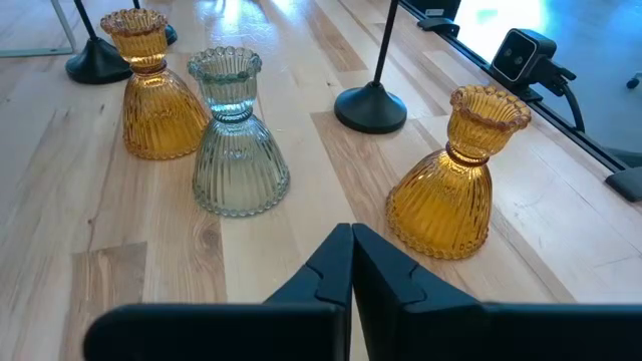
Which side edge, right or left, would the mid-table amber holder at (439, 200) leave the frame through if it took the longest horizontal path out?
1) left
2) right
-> 1
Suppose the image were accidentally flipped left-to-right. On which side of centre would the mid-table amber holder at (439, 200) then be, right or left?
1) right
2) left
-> 2
